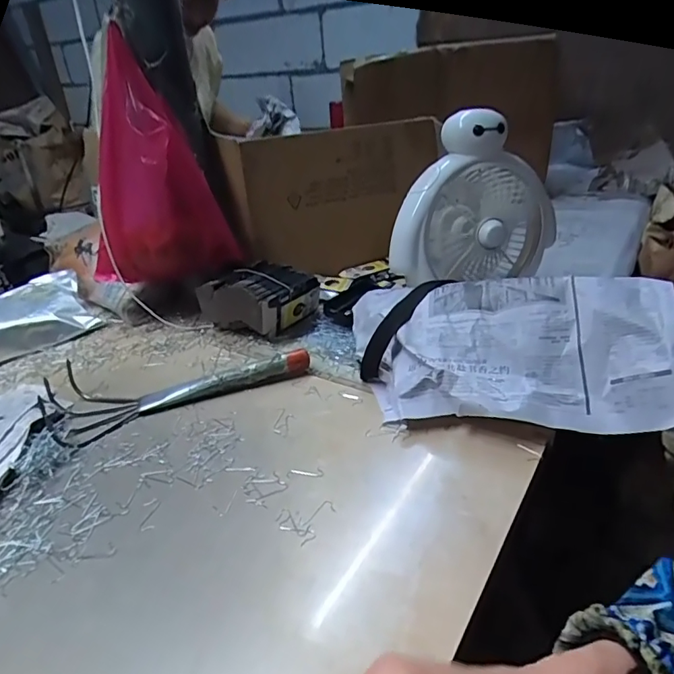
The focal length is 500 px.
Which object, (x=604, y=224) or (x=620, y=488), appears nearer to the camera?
(x=620, y=488)

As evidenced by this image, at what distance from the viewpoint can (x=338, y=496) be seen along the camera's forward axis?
45.3 cm

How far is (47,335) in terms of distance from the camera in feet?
2.491

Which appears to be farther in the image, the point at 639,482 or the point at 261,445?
the point at 639,482

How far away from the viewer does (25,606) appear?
0.384 m

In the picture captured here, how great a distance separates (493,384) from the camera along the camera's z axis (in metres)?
0.520

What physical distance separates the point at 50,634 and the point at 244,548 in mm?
147

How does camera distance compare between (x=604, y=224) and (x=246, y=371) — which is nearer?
(x=246, y=371)

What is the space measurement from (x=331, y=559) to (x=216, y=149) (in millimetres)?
629

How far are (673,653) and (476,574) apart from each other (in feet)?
0.460

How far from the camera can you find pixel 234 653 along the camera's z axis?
342 mm

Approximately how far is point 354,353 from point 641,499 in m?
0.519

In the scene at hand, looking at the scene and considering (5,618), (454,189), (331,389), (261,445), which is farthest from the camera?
(454,189)

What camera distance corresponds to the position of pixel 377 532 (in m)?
0.416

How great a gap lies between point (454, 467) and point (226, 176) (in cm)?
58.8

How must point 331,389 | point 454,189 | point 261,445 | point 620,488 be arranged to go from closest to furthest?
point 261,445
point 331,389
point 454,189
point 620,488

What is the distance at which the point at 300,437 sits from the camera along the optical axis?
526 millimetres

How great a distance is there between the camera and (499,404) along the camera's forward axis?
49.2cm

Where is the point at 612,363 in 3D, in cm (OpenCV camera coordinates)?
(27.1, 2.6, 49.0)

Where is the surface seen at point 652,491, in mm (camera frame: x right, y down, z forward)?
(486, 238, 768)

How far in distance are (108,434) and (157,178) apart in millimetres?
355

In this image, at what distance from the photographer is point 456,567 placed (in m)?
0.381

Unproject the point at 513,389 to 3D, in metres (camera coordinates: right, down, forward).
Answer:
(0.180, 0.054, 0.508)
